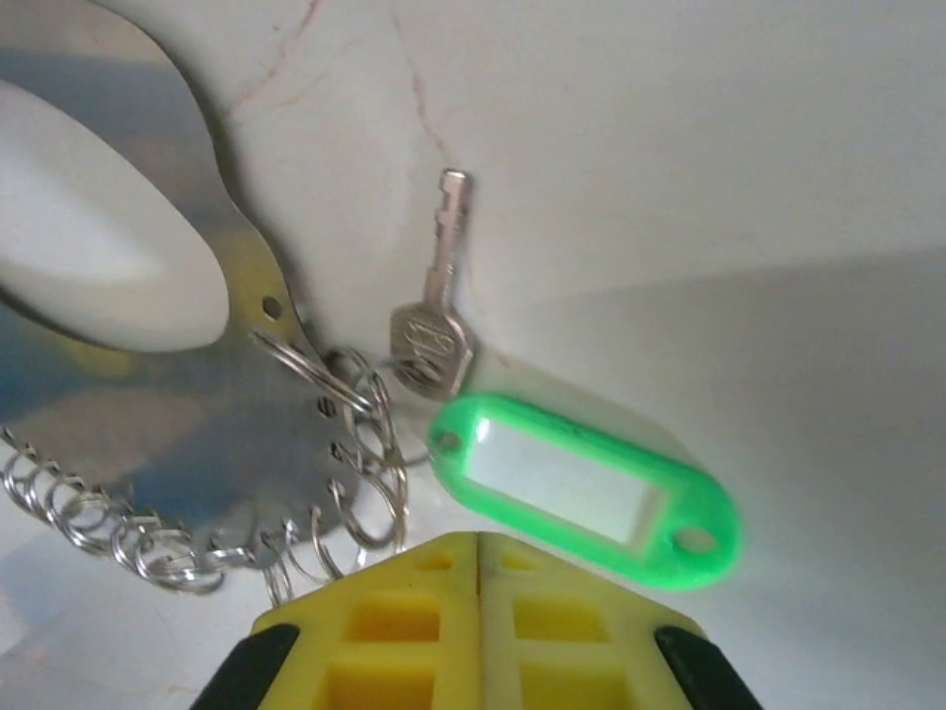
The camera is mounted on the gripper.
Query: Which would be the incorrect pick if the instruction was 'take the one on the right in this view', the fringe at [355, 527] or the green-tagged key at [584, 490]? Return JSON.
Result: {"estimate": "the fringe"}
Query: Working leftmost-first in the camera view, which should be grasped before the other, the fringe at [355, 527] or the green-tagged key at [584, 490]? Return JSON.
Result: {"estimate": "the fringe"}
